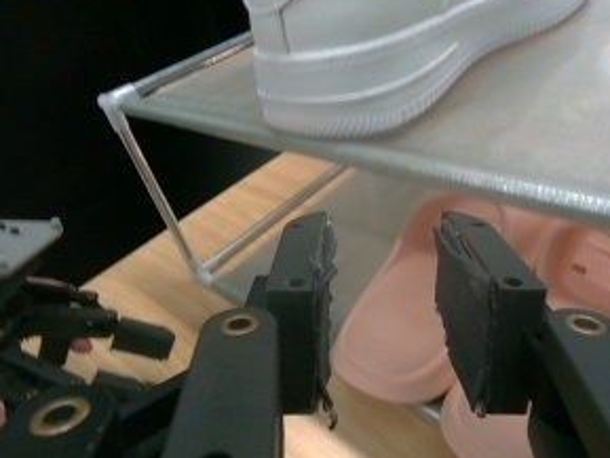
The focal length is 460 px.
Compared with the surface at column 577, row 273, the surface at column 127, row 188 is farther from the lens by 967 mm.
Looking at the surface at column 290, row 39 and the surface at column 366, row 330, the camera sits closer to the surface at column 290, row 39.
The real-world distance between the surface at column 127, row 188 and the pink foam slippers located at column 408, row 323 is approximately 1134 mm.
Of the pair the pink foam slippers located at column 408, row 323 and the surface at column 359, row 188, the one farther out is the surface at column 359, row 188.
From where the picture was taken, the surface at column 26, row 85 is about 1062 mm away.
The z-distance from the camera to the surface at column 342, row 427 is 300 mm.
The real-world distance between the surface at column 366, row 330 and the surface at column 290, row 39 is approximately 199 mm.
